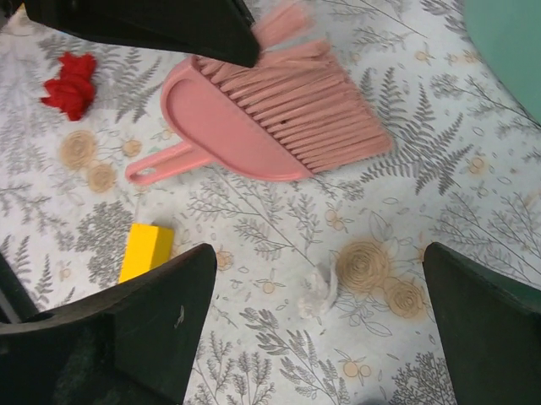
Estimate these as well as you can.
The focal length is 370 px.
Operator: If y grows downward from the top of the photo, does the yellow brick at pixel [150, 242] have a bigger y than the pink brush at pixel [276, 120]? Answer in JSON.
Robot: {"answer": "yes"}
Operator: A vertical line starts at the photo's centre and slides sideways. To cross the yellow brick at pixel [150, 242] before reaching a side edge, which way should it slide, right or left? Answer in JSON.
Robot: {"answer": "left"}
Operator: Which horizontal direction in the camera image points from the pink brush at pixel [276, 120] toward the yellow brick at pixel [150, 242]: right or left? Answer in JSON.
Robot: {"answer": "left"}
